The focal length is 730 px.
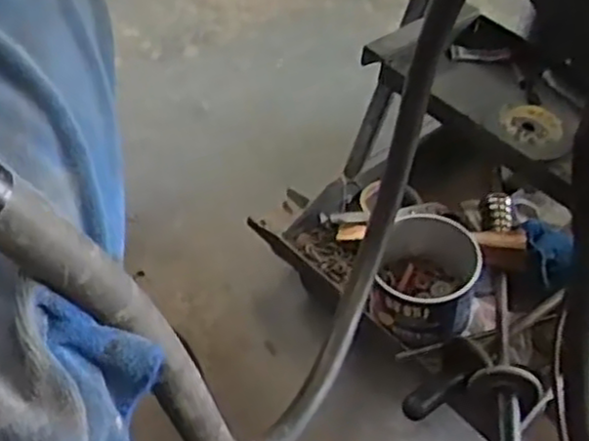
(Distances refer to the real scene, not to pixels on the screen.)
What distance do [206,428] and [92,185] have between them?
13.9cm

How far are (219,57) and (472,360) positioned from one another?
86.3 cm

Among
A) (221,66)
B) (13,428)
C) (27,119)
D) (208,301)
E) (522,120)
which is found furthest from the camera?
(221,66)

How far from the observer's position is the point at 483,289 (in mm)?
966

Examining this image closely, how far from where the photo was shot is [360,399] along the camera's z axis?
3.287 ft

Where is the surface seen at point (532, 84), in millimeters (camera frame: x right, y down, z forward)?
(283, -162, 867)

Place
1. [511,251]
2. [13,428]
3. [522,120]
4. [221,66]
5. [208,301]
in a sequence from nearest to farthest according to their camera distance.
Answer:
1. [13,428]
2. [522,120]
3. [511,251]
4. [208,301]
5. [221,66]

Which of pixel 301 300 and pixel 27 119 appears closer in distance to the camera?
pixel 27 119

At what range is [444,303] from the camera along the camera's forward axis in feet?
2.802

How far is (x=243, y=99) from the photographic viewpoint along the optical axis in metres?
1.397

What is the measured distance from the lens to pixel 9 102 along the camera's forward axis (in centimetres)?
34.2

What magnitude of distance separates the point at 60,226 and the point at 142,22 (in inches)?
56.45

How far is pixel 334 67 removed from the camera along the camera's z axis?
1.547 metres

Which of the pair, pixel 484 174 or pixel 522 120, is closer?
pixel 522 120

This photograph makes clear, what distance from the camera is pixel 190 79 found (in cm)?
143.9

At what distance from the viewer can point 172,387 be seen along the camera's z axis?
33.5cm

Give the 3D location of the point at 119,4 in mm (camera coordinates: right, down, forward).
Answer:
(-392, -485, 1645)

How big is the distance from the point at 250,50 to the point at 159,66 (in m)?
0.186

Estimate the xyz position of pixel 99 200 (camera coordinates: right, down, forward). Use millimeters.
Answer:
(-90, -9, 338)

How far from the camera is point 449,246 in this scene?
2.998 feet

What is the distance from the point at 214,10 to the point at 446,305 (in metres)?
1.065

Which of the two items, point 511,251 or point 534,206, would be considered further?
point 534,206

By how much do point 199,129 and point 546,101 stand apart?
70.8cm
